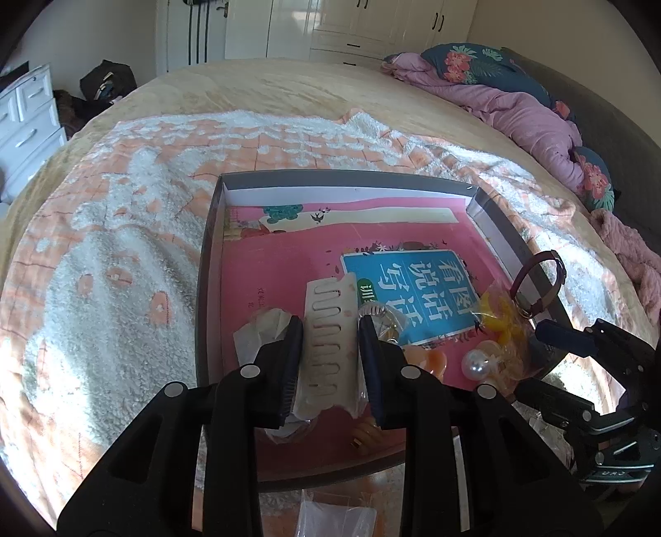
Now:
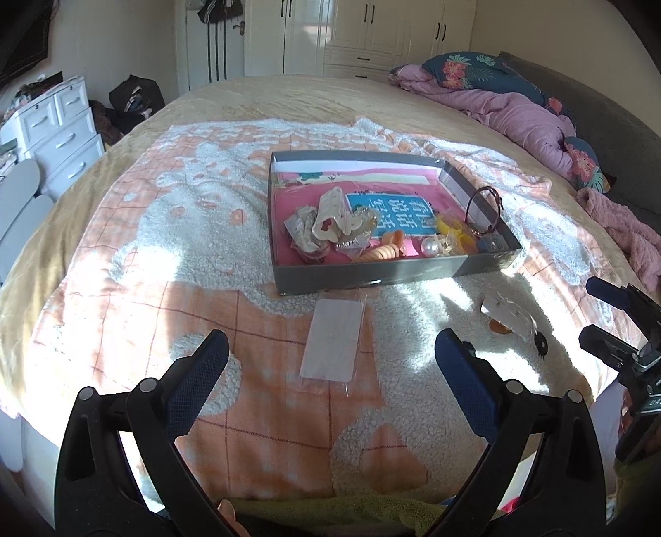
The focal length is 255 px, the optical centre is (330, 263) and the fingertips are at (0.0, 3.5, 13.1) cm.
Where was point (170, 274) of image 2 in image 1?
[79, 422]
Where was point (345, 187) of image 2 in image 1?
[340, 239]
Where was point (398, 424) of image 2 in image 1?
out of view
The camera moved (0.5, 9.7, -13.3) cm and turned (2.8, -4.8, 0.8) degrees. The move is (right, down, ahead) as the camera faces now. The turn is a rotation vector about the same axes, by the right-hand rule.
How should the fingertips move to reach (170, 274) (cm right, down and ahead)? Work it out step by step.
In image 1: (79, 422)
Lens distortion: too large to triangulate
Depth by eye ~ 21.8 cm
Right of the camera ~ -16.0 cm
Down from the camera ~ 1.1 cm
From the fingertips = (right, down, depth) - fingertips = (-16.0, 1.1, 21.8) - (0.0, 3.5, 13.1) = (-16.0, -2.4, 8.7) cm
Between the fingers? no
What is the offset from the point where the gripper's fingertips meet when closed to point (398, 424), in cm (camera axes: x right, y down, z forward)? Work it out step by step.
In image 1: out of view, so can't triangulate
Depth by eye ~ 15.8 cm
Right of the camera ~ 5.1 cm
Down from the camera ~ 12.0 cm
From the fingertips = (right, down, depth) - fingertips = (5.1, 12.0, 15.8) - (0.0, 3.5, 13.1) = (5.1, 8.5, 2.7) cm
Between the fingers? no
